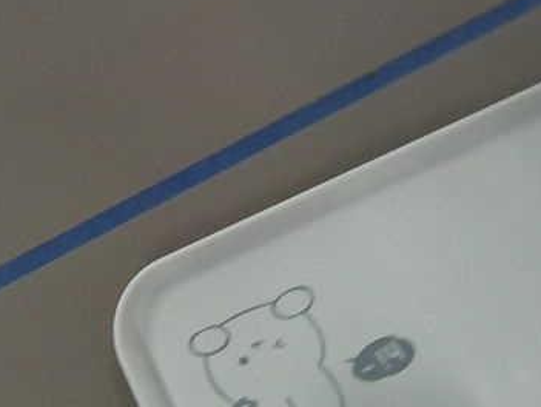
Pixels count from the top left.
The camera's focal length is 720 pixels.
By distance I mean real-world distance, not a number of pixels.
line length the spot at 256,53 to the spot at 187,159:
6.2 cm
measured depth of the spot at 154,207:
33.4 cm
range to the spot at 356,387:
31.4 cm
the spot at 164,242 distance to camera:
33.1 cm
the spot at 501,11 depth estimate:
35.2 cm
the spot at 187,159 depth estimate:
33.9 cm
